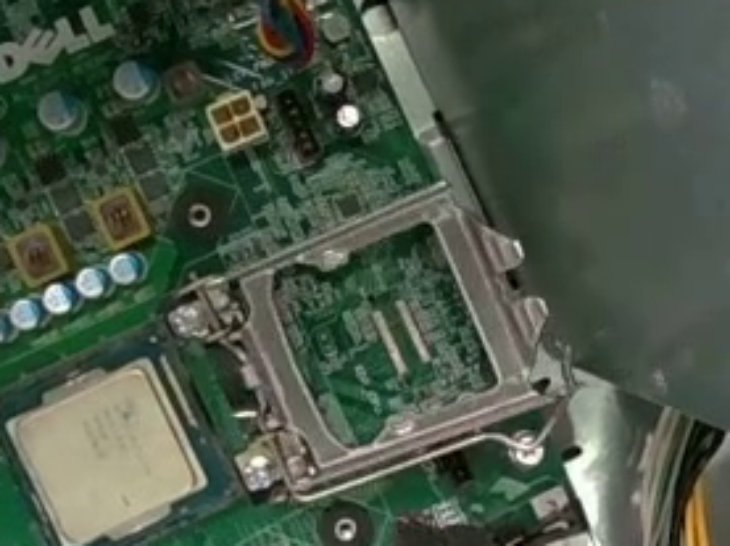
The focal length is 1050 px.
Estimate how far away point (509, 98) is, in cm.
18.0
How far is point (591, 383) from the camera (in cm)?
24.5
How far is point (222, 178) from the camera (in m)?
0.23
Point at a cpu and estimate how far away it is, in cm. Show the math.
Pixel: (101, 452)
Edge pixels: (34, 488), (181, 422)
Apparent span = √((181 - 34)² + (488 - 422)²) = 161 px
Real span ≈ 3.3 cm
Depth = focal length × real span / apparent span = 1050 × 3.3 / 161 = 21.5 cm
